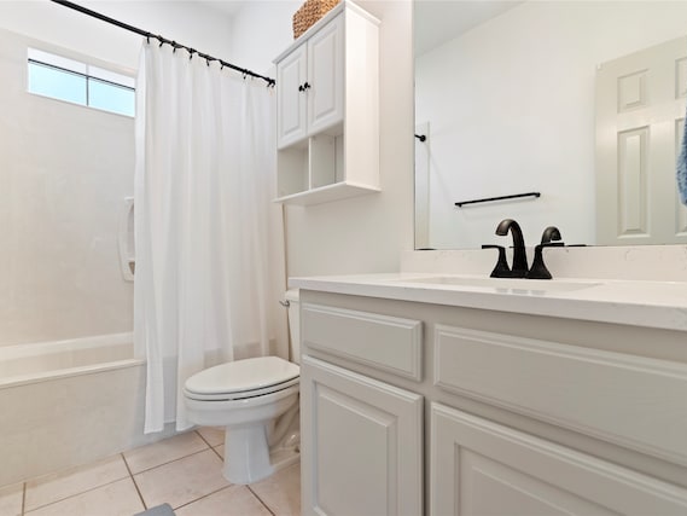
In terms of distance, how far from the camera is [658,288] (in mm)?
749

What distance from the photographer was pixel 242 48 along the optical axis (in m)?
2.65

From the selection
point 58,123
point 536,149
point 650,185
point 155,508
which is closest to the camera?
point 650,185

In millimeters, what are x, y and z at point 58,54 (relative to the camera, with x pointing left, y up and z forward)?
(1748, 1245, 2180)

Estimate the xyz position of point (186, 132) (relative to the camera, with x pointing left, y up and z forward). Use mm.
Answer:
(825, 660, 1861)

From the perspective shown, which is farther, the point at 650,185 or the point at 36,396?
the point at 36,396

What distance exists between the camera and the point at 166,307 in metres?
1.80

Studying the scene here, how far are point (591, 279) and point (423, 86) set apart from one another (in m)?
0.95

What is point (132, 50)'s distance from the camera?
2415mm

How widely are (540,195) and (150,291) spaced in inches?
68.7

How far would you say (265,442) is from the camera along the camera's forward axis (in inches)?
62.8

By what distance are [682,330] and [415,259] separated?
95 centimetres

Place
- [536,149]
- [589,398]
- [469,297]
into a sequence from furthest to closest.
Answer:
[536,149]
[469,297]
[589,398]

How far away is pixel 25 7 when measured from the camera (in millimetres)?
2075

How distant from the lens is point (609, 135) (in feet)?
3.27

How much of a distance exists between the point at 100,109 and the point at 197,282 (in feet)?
4.84

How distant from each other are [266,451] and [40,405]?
39.8 inches

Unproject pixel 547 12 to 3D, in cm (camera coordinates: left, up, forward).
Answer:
(-66, 79, 113)

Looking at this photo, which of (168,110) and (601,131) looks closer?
(601,131)

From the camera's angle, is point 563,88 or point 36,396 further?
point 36,396

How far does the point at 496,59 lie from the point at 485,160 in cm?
35

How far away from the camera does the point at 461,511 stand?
2.36ft

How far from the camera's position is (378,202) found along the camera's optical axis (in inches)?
62.9
